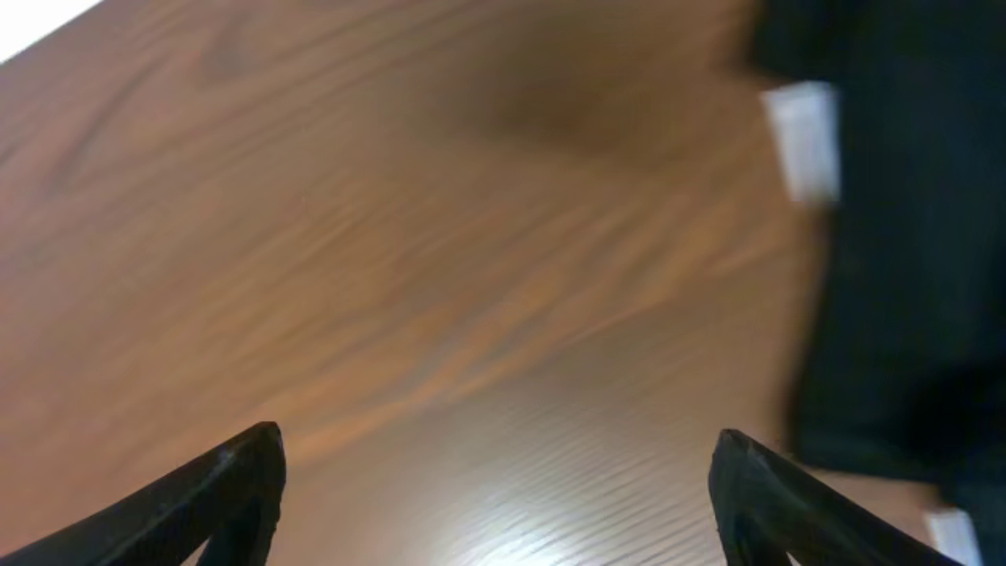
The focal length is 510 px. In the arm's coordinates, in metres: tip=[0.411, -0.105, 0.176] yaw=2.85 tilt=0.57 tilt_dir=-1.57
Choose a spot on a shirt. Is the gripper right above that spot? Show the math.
Shirt: pixel (904, 268)
Where the gripper would land: (561, 385)
Error right in the image ≈ 0.170 m
Error up in the image ≈ 0.062 m
Image right, in the arm's axes = (cos(yaw), sin(yaw)) = (cos(2.85), sin(2.85)) = (-0.958, 0.287)
Image up, in the arm's axes = (-sin(yaw), cos(yaw)) = (-0.287, -0.958)
Move = error right × image right + error up × image up = 0.170 × (-0.958, 0.287) + 0.062 × (-0.287, -0.958) = (-0.181, -0.011) m
Goal = tip + move = (0.411, -0.105) + (-0.181, -0.011) = (0.230, -0.116) m
Distance to move = √((-0.181)² + (-0.011)²) = 0.181 m
Lined up (within 0.02 m)? 0.181 ≥ 0.02, so no
